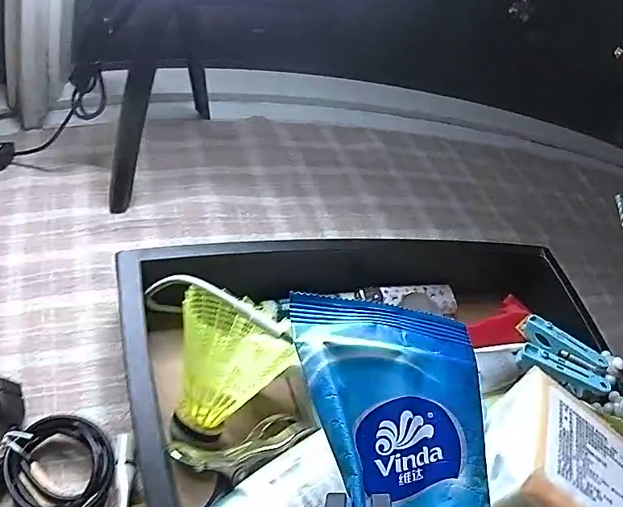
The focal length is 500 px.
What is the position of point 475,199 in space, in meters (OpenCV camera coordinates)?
(0.160, -0.059, 0.473)

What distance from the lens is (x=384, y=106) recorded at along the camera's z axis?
1.703ft

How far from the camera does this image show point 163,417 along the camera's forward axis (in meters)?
0.23

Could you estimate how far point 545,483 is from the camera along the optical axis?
152 mm

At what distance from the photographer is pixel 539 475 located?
0.15 meters

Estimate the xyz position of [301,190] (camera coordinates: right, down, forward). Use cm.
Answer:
(-0.9, -5.1, 40.0)

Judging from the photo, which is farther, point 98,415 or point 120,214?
point 120,214

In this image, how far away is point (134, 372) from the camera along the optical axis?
207 mm

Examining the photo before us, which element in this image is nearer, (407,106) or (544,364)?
(544,364)

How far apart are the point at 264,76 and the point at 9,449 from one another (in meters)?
0.40

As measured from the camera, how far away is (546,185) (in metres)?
0.55

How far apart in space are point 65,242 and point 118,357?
99mm

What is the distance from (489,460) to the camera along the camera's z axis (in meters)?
0.18

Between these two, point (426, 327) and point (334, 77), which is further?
point (334, 77)

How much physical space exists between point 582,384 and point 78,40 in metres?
0.47

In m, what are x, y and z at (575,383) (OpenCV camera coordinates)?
(0.139, 0.063, 0.228)

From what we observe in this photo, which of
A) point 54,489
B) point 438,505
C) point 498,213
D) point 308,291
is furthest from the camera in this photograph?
point 498,213

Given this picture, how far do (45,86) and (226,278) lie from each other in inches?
10.51

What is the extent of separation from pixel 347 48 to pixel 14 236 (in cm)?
35.9

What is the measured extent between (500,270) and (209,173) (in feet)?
0.77

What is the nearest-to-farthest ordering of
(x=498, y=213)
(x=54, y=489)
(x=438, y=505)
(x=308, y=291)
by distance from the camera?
(x=438, y=505), (x=54, y=489), (x=308, y=291), (x=498, y=213)

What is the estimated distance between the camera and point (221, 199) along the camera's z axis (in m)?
0.37

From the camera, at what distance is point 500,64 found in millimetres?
549
